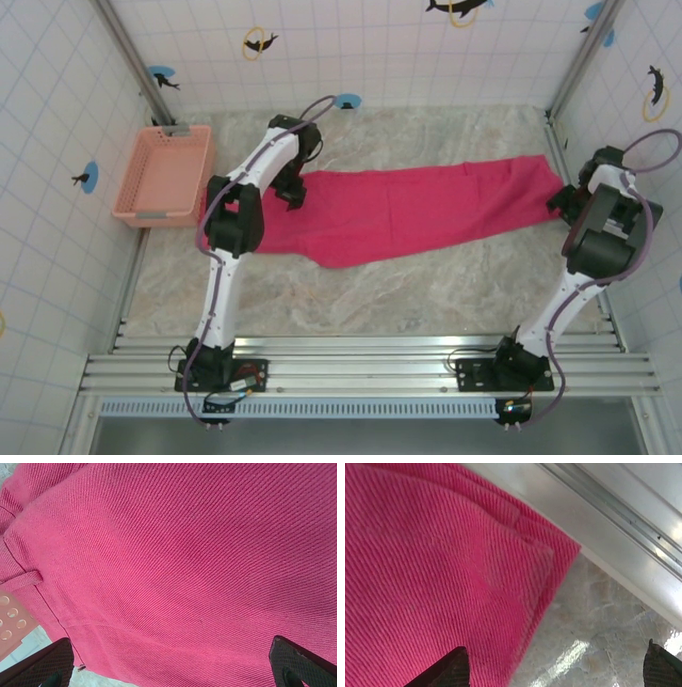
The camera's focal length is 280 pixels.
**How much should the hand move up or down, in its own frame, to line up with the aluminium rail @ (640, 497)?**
2.0 inches up

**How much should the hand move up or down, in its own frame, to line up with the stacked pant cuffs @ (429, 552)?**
1.2 inches up

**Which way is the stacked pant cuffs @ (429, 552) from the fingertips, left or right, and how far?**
1.8 inches left

